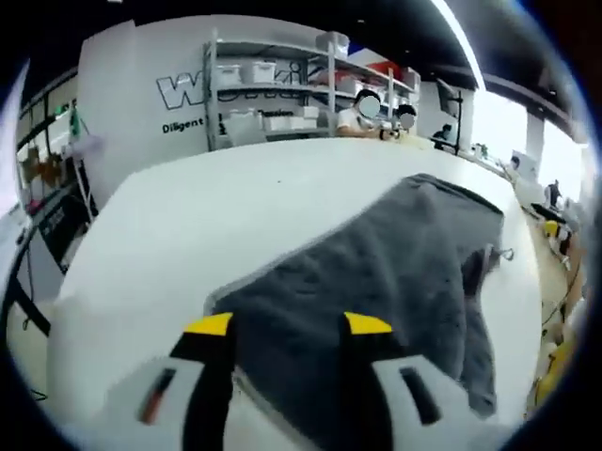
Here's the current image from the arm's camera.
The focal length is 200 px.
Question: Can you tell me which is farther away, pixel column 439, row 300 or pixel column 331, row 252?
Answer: Pixel column 331, row 252.

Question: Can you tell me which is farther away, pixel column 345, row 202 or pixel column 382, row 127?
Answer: Pixel column 382, row 127.

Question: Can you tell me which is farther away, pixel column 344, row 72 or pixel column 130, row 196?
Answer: Pixel column 344, row 72.

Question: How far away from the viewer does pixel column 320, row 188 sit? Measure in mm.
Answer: 408 mm.

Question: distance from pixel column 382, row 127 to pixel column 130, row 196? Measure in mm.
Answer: 1569 mm.

